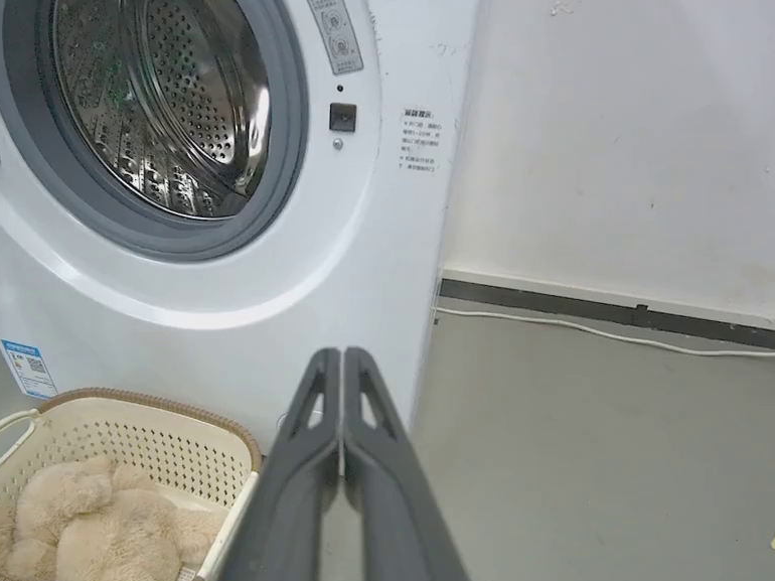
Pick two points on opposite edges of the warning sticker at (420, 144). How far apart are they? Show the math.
Physical size ≈ 4.7 cm
Edges: (418, 171), (423, 108)
Size in the image = sqrt((423 - 418)^2 + (171 - 108)^2) = 63 px
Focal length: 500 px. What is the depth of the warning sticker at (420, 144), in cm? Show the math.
Depth = focal length * physical size / size in the image = 500 * 4.7 / 63 = 37.3 cm
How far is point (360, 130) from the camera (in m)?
0.417
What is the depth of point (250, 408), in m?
0.638
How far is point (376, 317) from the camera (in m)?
0.499
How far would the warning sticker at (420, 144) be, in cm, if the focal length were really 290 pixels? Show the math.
Depth = focal length * physical size / size in the image = 290 * 4.7 / 63 = 21.6 cm
